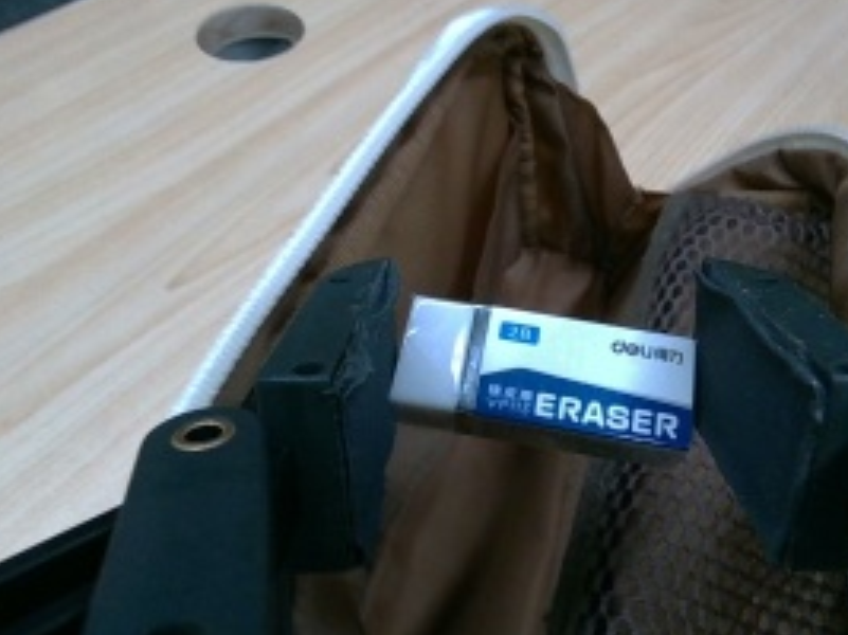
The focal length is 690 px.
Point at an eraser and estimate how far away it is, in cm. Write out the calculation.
Position in the image: (516, 373)
Edge pixels: (400, 355), (692, 404)
Size in the image = sqrt((692 - 400)^2 + (404 - 355)^2) = 296 px
Actual size: about 4.4 cm
Depth = focal length * actual size / size in the image = 690 * 4.4 / 296 = 10.3 cm
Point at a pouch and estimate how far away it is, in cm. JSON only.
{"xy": [570, 588], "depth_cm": 12.9}
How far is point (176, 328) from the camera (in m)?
0.222
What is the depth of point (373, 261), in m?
0.105
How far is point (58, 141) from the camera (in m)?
0.272
